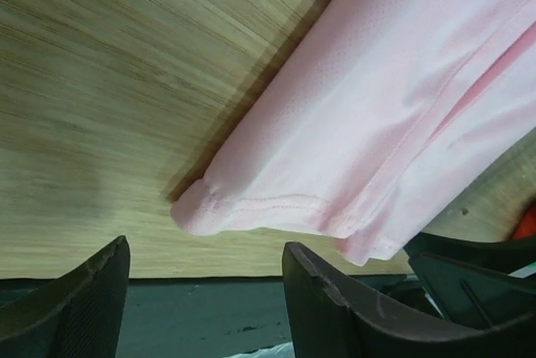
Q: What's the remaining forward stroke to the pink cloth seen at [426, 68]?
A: That'd be 73 mm.
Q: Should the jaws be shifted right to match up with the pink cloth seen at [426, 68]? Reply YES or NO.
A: YES
